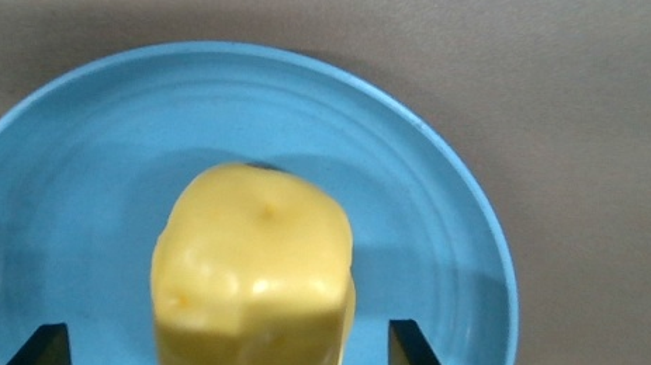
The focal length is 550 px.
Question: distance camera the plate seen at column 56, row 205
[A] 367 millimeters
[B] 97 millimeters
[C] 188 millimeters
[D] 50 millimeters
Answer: C

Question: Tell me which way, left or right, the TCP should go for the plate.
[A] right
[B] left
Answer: B

